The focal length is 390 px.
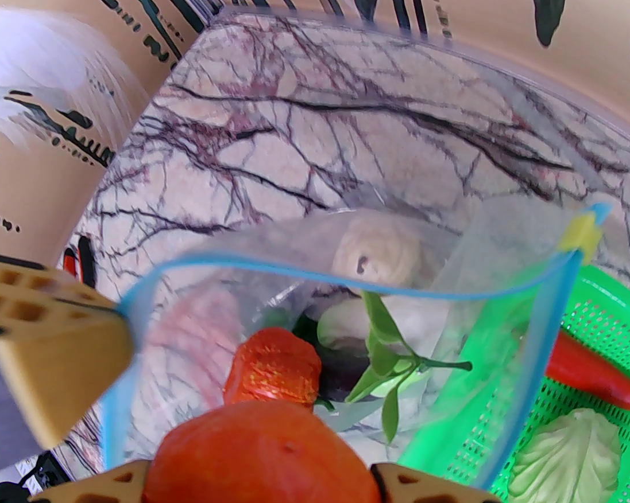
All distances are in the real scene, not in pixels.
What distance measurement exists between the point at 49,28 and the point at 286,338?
1.650 ft

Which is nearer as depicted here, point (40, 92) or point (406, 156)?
point (406, 156)

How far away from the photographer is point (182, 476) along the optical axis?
0.195ft

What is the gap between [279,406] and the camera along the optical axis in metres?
0.075

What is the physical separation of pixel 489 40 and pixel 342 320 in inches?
13.87

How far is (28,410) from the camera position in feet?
0.211

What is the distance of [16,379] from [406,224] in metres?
0.315

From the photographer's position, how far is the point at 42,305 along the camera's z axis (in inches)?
3.16

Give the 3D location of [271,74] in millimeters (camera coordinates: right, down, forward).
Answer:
(-48, -218, 436)

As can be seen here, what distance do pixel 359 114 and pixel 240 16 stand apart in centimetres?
28.4

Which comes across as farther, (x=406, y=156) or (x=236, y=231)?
(x=236, y=231)

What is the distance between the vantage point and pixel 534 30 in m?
0.294

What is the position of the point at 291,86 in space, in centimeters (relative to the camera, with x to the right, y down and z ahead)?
(-2.3, -19.3, 42.1)

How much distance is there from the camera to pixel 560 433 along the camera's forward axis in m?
0.191

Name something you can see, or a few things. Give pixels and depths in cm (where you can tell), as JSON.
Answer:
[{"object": "pale bulb", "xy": [377, 249]}, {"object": "orange-red tomato", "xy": [259, 455], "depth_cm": 6.2}, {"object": "green cabbage", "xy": [566, 467]}, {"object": "red chili", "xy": [598, 378]}]

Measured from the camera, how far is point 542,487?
0.178 meters

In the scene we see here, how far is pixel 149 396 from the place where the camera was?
37.0 centimetres

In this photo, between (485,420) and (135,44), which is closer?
(485,420)
